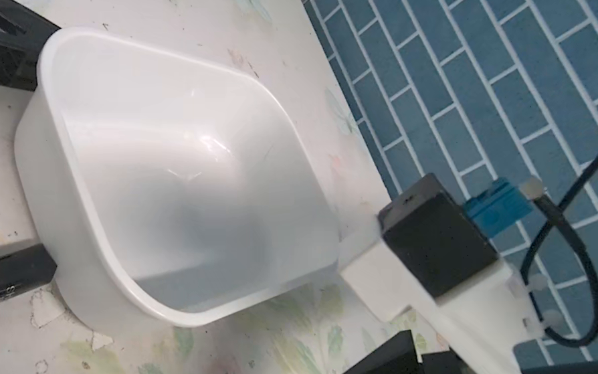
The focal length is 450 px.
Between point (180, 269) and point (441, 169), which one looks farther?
point (441, 169)

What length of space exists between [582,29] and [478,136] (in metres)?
0.160

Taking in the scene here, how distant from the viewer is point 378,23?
2.745 feet

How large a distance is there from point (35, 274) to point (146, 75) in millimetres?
151

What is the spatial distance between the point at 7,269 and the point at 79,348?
58 mm

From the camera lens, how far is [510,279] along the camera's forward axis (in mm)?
177

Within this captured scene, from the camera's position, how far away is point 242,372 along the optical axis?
12.13 inches

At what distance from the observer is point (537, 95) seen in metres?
0.732

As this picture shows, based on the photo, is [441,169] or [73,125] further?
[441,169]

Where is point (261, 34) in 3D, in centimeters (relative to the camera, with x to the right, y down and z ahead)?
(-5.9, -18.8, 64.1)

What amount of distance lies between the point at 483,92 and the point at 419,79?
9.3 cm

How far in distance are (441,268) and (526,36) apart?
2.175 feet

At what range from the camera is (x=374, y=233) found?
0.180 meters

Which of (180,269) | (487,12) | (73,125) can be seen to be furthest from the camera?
(487,12)

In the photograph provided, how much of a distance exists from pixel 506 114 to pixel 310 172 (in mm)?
454

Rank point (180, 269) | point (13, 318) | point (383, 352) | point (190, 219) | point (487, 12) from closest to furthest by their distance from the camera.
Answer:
1. point (13, 318)
2. point (383, 352)
3. point (180, 269)
4. point (190, 219)
5. point (487, 12)

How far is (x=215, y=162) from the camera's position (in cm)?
39.7

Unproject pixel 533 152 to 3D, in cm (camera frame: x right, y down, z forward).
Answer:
(30.7, -3.5, 72.9)

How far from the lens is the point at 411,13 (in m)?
0.812

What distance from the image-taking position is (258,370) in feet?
1.057

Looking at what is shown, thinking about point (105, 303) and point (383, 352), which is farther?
point (383, 352)

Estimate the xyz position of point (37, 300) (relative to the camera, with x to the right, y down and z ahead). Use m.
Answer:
(-0.136, 0.055, 0.206)

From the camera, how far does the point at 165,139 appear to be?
1.150ft
